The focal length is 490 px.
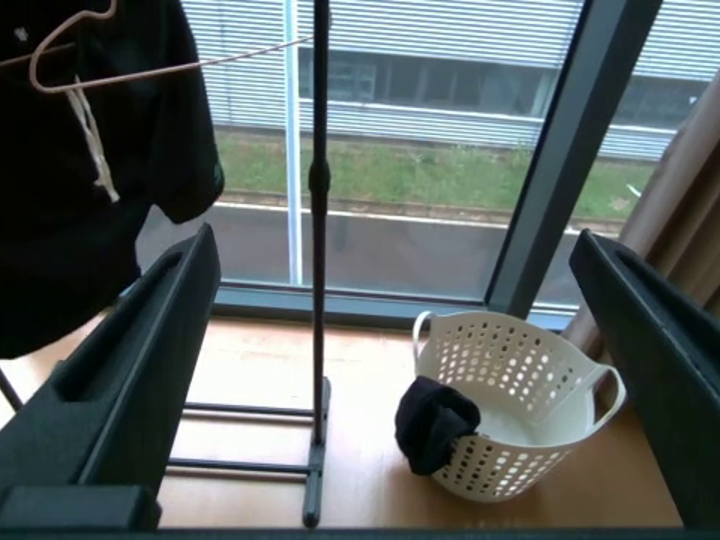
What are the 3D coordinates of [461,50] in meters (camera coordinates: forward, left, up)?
(0.988, -0.208, 0.449)

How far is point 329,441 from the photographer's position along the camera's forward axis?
47.57 inches

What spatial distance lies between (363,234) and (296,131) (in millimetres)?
372

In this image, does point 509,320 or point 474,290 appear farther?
point 474,290

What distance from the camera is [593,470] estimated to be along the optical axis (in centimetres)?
123.7

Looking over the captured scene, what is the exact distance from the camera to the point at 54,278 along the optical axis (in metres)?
0.69

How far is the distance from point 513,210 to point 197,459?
1.00 meters

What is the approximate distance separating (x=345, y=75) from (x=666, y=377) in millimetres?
997

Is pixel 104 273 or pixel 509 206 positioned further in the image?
pixel 509 206

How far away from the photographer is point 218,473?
3.730 ft

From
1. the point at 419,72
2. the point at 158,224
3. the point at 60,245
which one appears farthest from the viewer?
the point at 158,224

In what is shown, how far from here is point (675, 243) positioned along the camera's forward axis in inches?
39.65

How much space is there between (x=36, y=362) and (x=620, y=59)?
4.947 feet

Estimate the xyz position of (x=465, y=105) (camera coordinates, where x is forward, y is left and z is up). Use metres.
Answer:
(1.078, -0.236, 0.365)

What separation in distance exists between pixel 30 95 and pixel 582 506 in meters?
1.36

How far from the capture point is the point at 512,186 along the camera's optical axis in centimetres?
125.6

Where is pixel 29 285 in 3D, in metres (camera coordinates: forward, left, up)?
(0.674, 0.460, -0.022)

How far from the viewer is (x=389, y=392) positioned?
130.5 cm

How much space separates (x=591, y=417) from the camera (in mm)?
1017

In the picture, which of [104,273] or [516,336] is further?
[516,336]

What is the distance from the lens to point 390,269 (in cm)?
148.1

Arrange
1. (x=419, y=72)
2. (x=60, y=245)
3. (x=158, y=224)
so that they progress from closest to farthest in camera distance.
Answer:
(x=60, y=245)
(x=419, y=72)
(x=158, y=224)

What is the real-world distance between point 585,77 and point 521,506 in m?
0.96
